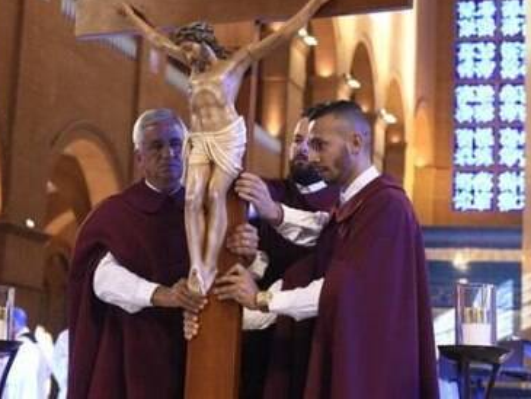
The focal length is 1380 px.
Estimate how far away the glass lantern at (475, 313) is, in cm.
466.0
